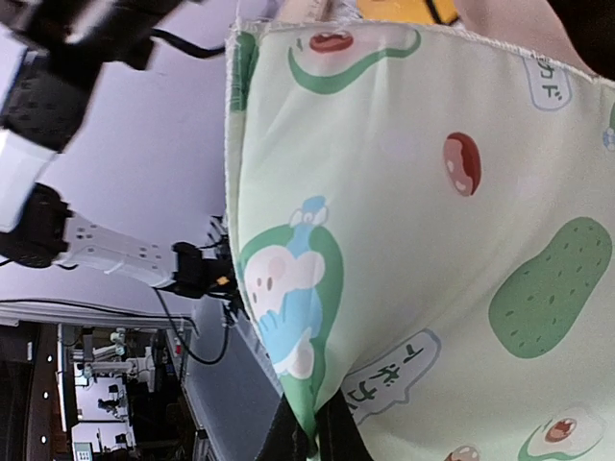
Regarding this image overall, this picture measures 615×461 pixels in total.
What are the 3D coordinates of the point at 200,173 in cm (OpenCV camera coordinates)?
(-24.9, -12.7, 71.6)

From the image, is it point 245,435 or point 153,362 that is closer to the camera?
point 245,435

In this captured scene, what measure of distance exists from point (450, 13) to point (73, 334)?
1096mm

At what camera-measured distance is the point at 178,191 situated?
0.704m

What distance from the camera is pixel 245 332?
557mm

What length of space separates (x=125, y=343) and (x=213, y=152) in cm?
95.3

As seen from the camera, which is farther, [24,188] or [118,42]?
[24,188]

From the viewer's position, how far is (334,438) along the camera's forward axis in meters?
0.063

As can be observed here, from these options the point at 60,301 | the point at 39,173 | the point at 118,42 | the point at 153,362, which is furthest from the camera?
the point at 153,362

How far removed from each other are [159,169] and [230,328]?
37.4 cm

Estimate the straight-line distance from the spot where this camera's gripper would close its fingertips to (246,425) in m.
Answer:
0.553

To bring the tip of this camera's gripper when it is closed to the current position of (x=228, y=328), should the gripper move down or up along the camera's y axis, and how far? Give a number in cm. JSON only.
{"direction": "down", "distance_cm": 14.9}

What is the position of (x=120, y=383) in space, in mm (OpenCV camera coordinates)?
(-2297, 1890, 3227)

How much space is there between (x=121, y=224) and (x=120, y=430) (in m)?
3.287

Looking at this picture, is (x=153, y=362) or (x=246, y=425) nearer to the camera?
(x=246, y=425)

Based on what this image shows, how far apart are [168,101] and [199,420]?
813 millimetres

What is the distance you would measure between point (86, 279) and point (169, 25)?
601 mm

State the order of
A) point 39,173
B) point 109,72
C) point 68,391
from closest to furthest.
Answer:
point 39,173 → point 109,72 → point 68,391

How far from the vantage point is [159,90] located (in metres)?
0.598

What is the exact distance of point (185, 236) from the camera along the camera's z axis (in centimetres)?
75.9

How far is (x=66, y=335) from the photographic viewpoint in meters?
0.733

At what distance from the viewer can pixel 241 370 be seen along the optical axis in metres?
0.560

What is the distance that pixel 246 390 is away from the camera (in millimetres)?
537

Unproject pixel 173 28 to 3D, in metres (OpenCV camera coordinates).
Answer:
(-0.284, -0.419, 0.556)

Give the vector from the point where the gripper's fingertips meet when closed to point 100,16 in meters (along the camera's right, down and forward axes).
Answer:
(-0.112, -0.164, 0.030)

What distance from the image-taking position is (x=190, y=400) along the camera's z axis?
830 mm
